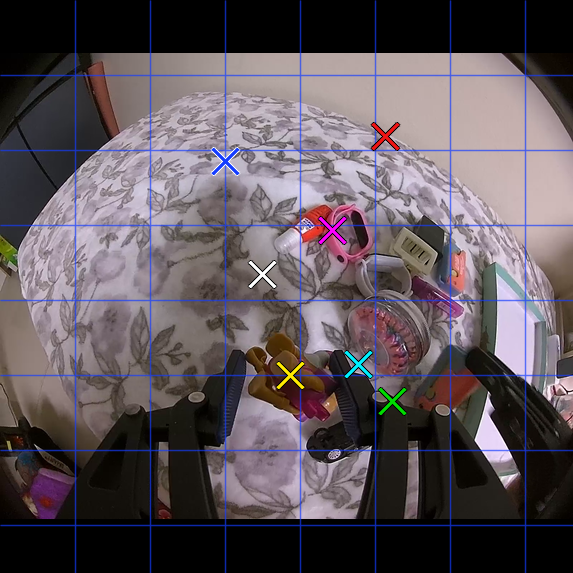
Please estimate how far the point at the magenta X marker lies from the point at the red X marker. Roughly 34.7 centimetres.
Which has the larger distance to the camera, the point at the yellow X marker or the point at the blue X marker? The point at the blue X marker.
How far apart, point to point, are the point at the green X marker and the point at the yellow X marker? Roughly 4.3 centimetres.
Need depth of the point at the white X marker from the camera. Roughly 21.2 centimetres.
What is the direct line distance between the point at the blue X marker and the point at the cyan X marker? Roughly 31.8 centimetres.
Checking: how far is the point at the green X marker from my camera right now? Roughly 7.0 centimetres.
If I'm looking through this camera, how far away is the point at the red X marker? Roughly 33.6 centimetres.
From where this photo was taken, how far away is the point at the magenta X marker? Roughly 20.4 centimetres.
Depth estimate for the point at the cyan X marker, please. Roughly 18.8 centimetres.
